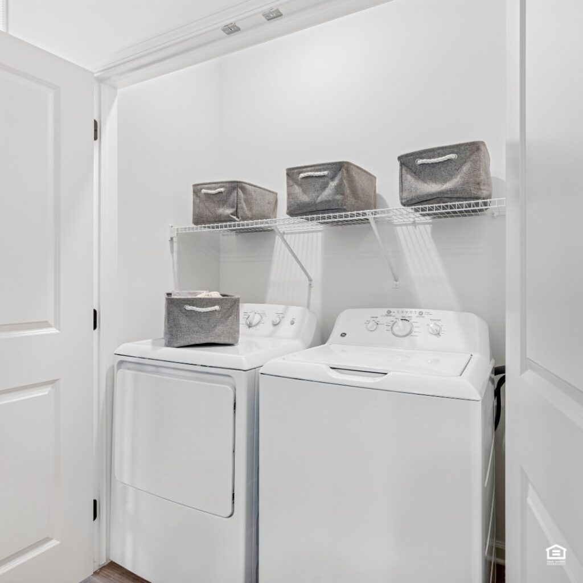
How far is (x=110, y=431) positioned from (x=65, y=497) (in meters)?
0.28

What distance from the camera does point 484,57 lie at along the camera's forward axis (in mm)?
1842

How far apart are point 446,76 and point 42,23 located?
167 cm

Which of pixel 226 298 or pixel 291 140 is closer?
pixel 226 298

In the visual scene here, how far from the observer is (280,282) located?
7.77 ft

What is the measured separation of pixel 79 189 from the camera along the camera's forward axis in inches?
66.7

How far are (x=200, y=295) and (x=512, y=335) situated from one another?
4.13ft

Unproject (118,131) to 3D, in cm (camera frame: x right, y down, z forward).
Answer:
(-76, -70, 190)

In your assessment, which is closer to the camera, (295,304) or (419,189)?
(419,189)

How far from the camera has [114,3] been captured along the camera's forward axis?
64.4 inches

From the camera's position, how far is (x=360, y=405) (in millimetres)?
1289

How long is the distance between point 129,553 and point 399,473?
48.3 inches

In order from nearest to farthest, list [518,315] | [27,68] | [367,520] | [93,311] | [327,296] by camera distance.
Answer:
[518,315] < [367,520] < [27,68] < [93,311] < [327,296]

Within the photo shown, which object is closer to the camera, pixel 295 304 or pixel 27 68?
pixel 27 68

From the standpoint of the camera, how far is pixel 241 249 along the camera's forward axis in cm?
251

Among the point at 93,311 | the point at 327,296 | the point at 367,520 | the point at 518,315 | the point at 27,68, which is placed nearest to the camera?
the point at 518,315

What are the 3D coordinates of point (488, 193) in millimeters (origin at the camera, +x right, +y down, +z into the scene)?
(726, -360, 1607)

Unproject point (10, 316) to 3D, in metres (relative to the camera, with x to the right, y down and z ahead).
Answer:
(-0.95, 0.09, 1.47)

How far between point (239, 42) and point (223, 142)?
1044 mm

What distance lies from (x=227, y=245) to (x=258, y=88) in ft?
2.95

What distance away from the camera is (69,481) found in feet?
5.50

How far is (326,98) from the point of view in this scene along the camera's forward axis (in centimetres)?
225

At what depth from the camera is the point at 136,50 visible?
1.64 meters
